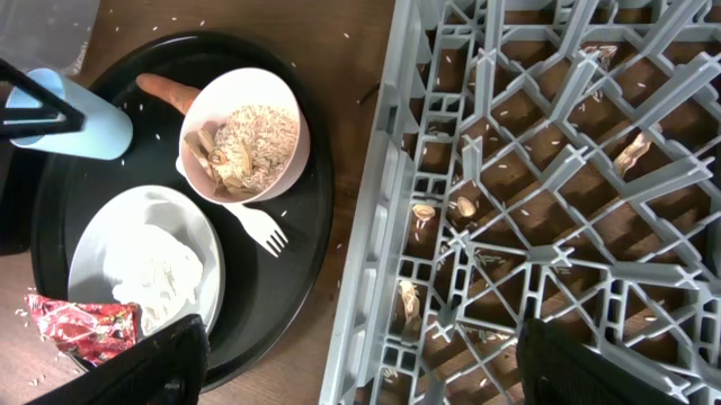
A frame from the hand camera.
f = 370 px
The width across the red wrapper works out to 0.05 metres.
